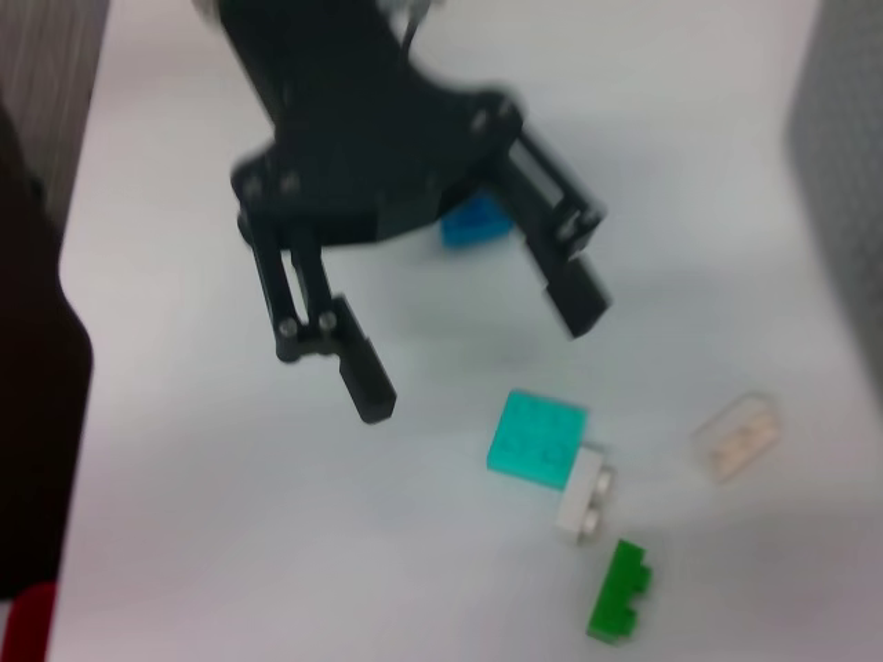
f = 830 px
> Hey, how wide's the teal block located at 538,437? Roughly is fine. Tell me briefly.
The teal block located at 538,437: about 3 cm.
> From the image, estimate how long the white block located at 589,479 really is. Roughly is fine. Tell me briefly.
Probably 3 cm.
